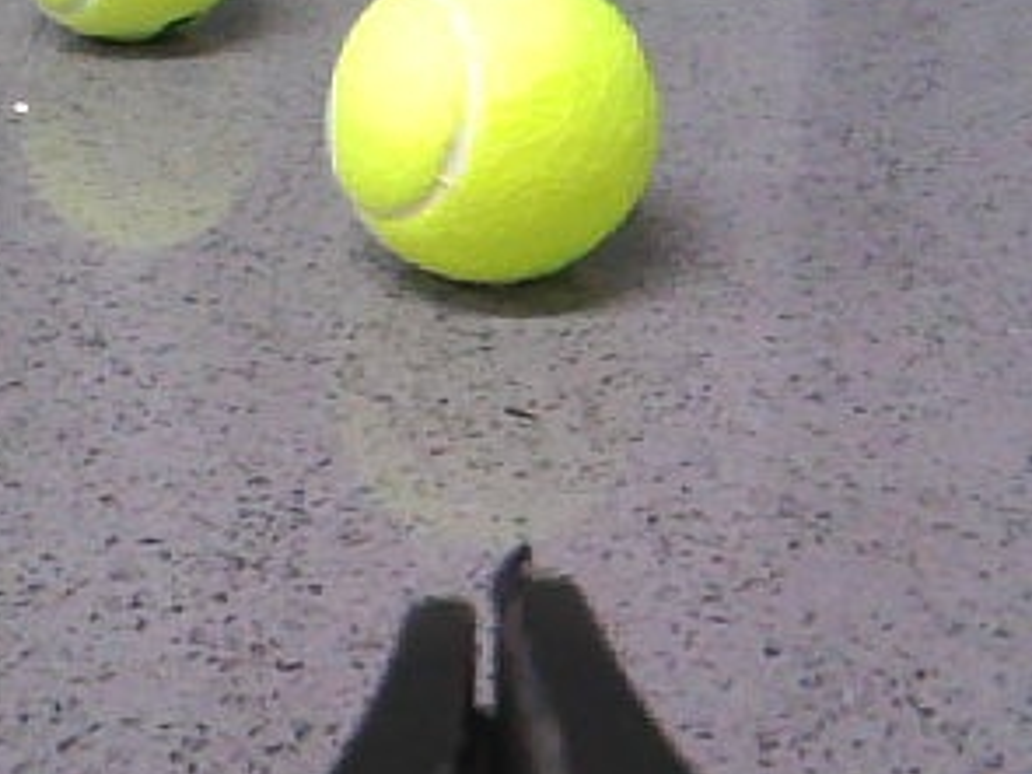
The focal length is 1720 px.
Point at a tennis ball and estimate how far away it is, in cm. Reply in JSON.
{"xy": [491, 120], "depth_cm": 32.3}
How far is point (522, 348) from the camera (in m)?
0.333
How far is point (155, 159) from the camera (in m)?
0.414
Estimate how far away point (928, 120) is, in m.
0.446
